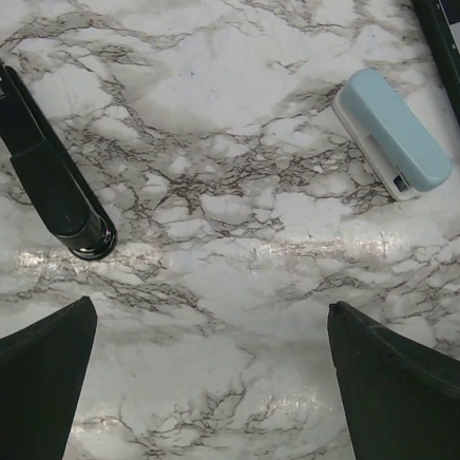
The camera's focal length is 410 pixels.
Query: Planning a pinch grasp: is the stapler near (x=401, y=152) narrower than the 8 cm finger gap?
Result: Yes.
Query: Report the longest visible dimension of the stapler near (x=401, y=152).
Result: 10.3 cm.
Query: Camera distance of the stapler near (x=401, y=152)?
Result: 30.2 cm.
